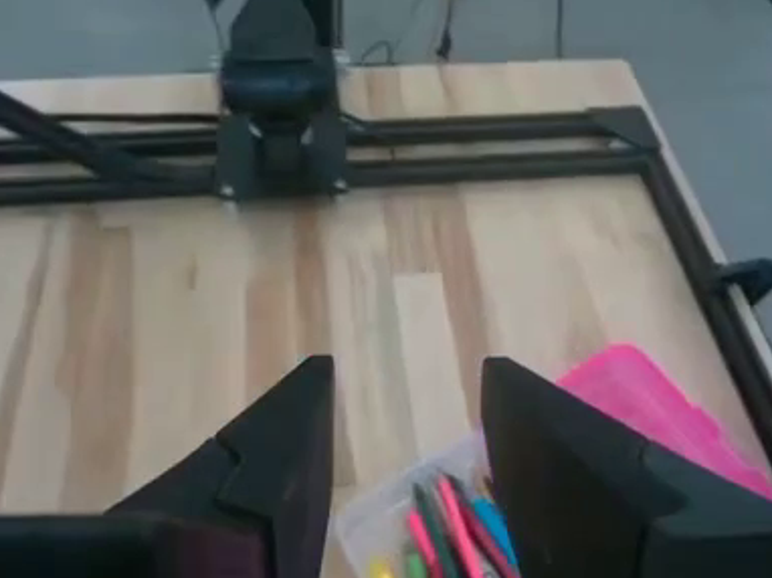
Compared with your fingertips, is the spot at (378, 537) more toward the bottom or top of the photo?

bottom

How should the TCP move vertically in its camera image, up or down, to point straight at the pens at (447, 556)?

down

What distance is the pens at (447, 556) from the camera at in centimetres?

about 44.1 centimetres

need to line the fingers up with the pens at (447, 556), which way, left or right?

right

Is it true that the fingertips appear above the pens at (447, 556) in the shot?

yes

